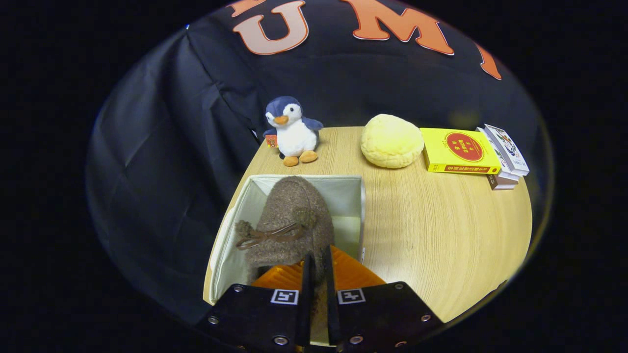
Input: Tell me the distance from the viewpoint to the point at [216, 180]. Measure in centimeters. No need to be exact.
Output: ~81 cm
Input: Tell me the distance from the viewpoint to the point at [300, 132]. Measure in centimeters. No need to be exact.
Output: ~44 cm
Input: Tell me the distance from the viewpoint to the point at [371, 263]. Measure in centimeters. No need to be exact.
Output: ~29 cm
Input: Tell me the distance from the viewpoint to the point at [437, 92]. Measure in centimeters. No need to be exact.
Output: ~37 cm
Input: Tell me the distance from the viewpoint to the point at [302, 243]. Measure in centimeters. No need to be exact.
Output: ~13 cm
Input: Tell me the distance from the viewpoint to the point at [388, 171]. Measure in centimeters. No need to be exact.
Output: ~41 cm
